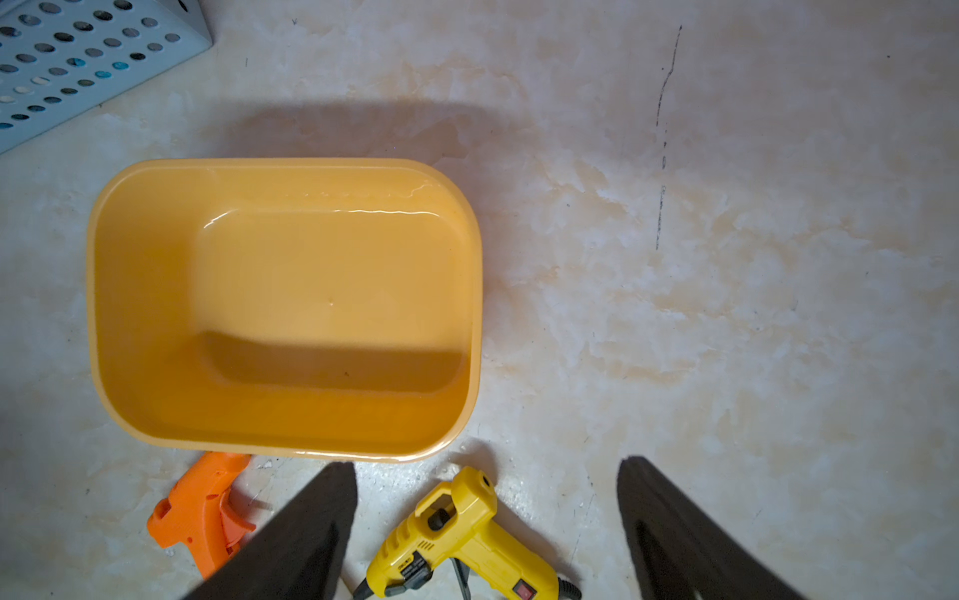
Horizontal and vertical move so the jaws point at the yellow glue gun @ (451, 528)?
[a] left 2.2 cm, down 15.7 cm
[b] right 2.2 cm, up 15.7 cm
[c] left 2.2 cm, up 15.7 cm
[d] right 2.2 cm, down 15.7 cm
a
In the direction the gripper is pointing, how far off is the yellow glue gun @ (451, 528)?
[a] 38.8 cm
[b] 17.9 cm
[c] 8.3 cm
c
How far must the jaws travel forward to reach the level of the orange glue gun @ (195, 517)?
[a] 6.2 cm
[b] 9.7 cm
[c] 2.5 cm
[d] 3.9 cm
b
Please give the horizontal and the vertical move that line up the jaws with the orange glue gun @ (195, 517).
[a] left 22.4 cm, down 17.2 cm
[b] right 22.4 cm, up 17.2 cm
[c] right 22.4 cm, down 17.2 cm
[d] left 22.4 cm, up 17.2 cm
a
